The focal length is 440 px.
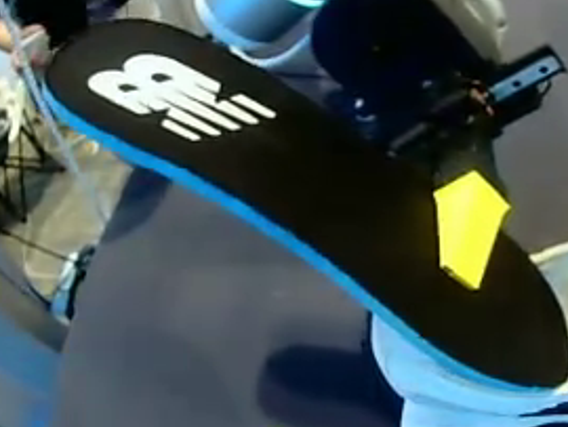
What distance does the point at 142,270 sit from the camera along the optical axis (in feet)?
1.349

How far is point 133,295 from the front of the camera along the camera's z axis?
39.5 cm

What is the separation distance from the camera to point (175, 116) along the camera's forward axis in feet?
0.411

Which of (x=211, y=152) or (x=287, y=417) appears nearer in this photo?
(x=211, y=152)

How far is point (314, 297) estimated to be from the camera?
33.3 cm

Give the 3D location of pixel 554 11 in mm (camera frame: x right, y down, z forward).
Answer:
(363, -321, 523)

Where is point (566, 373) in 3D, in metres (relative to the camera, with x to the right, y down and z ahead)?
(0.117, 0.067, 0.150)

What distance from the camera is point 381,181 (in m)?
0.152

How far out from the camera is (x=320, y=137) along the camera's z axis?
148 millimetres

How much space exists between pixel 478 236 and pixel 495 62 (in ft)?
0.339

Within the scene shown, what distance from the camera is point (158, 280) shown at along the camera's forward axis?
0.395 m

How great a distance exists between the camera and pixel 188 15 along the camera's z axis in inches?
80.16

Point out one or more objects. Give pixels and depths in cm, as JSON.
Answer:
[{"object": "insole", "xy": [320, 196], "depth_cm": 13.2}]

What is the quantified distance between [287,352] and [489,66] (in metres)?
0.231

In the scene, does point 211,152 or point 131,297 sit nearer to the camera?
point 211,152

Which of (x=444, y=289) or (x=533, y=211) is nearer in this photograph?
(x=444, y=289)

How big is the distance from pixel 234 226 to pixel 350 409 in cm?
19.8

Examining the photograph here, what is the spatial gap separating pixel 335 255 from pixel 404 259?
0.095 feet
